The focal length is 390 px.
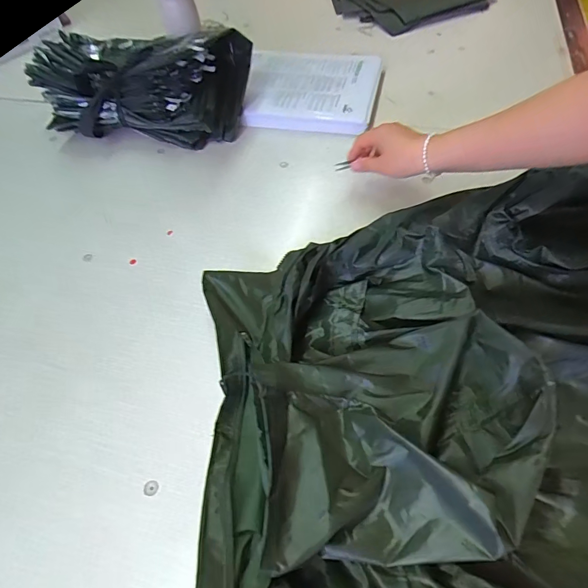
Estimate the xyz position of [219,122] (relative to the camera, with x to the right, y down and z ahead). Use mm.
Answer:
(-128, -294, 661)

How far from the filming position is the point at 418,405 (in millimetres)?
360

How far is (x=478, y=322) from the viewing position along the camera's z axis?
38.6cm

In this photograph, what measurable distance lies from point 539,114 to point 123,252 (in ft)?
1.71

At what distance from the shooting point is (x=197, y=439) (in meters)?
0.40

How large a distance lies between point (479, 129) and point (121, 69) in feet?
1.83

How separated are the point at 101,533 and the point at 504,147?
55.1 cm

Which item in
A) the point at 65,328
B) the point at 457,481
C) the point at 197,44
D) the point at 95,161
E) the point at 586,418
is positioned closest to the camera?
the point at 457,481

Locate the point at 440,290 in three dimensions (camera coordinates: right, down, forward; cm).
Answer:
(16.5, -0.4, 43.4)

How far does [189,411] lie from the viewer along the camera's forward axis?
413 millimetres

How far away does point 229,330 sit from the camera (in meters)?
0.42

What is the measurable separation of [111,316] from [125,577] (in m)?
0.28

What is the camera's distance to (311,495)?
314mm

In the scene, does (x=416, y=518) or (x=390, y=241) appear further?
(x=390, y=241)

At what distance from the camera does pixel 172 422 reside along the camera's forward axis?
0.41 metres

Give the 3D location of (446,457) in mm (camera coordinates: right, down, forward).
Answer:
(139, 149, 352)

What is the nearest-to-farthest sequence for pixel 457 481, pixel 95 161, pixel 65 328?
pixel 457 481
pixel 65 328
pixel 95 161

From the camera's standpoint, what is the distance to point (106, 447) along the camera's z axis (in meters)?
0.40

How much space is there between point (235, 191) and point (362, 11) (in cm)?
59.0

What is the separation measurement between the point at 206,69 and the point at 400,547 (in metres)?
0.67

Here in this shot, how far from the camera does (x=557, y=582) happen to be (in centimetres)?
30.7

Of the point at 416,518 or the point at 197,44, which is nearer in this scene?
the point at 416,518

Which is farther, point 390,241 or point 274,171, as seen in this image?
point 274,171
